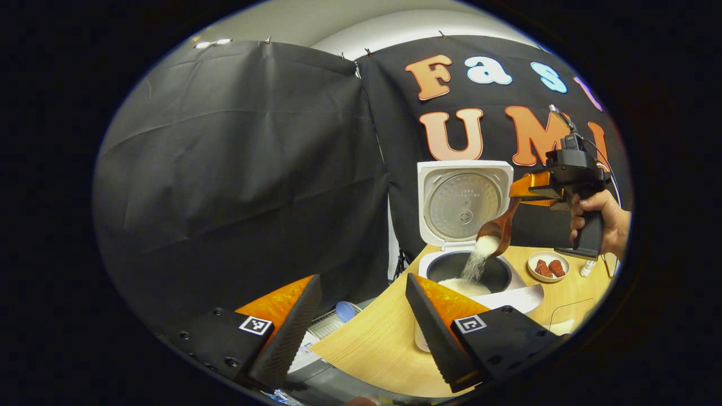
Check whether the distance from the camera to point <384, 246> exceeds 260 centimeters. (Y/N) N
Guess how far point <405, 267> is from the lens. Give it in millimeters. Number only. 1163
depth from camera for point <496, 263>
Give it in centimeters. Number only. 32.5
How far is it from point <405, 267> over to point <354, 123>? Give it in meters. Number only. 1.080
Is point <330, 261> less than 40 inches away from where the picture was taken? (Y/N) Y
